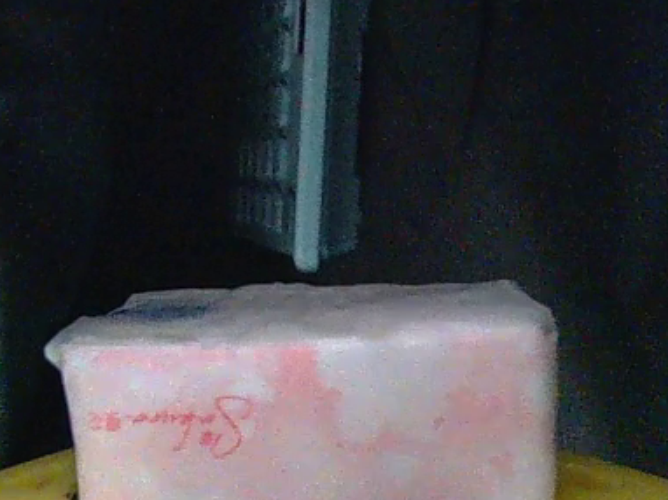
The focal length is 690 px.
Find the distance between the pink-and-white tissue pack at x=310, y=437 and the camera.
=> 66 mm
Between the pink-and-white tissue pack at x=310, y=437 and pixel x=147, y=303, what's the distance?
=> 25 mm
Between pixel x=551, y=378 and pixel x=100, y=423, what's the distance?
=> 43 mm
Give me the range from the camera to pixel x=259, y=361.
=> 65 mm
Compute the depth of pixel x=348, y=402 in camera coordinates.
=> 65 mm
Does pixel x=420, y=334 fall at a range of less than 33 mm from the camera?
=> Nope
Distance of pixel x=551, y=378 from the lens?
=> 67 mm
